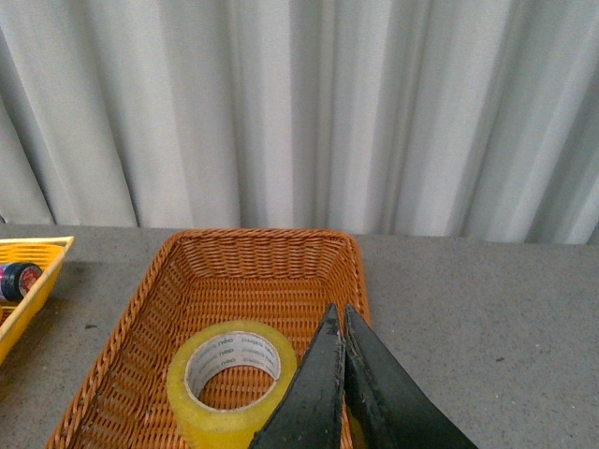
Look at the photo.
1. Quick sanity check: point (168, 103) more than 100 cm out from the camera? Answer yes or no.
no
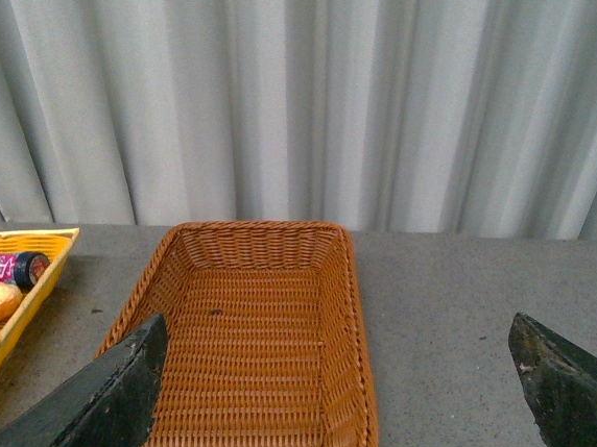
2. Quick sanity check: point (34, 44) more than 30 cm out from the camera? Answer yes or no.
yes
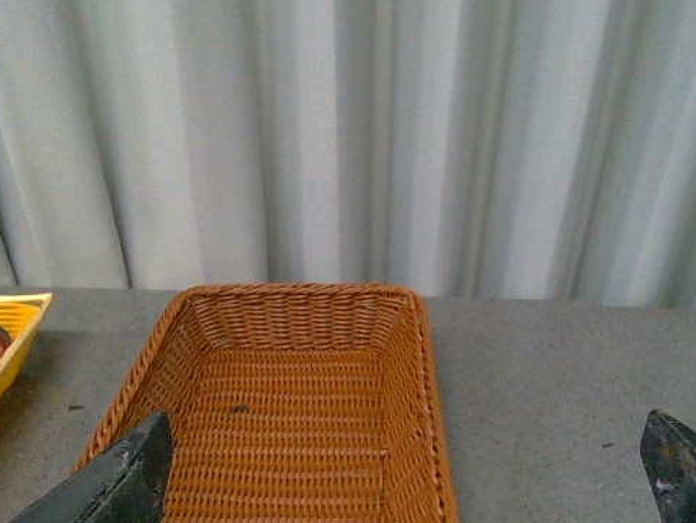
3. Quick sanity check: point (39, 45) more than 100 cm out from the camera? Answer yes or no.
no
